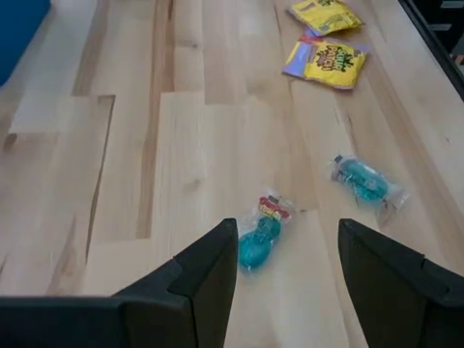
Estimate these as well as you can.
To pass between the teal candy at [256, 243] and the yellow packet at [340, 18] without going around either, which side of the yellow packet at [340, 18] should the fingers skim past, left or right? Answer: left
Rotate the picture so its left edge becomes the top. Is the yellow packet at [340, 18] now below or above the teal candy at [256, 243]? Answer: below
